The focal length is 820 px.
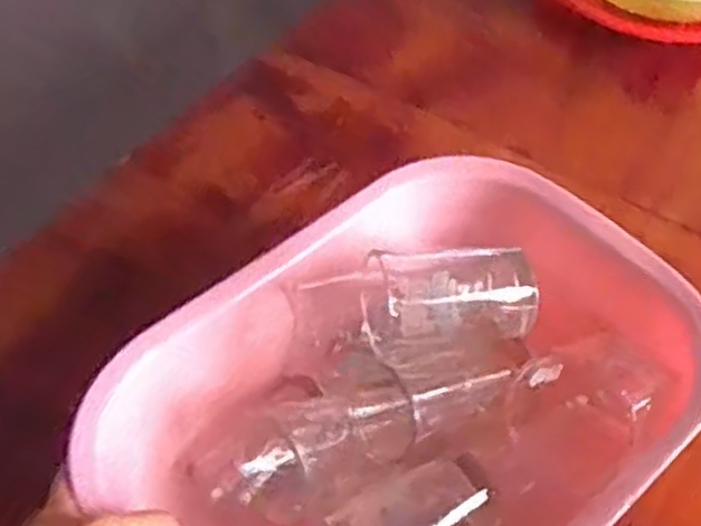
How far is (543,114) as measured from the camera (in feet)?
2.301

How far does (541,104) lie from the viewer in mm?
709

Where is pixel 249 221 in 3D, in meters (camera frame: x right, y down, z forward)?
(-0.071, -0.030, 0.659)

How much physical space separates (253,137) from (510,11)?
0.283 meters

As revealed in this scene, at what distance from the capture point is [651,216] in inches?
24.31

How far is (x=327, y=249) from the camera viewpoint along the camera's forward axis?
0.493 meters

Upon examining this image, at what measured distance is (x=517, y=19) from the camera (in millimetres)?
793

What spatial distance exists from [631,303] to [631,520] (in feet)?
0.448

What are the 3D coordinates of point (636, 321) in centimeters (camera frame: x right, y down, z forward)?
(18.3, 3.7, 50.1)

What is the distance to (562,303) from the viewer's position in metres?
0.518

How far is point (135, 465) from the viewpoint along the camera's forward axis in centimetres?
45.4

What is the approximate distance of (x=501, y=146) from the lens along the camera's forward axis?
2.235ft

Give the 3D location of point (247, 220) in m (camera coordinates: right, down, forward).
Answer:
(-0.072, -0.030, 0.659)

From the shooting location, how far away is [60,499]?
1.297ft
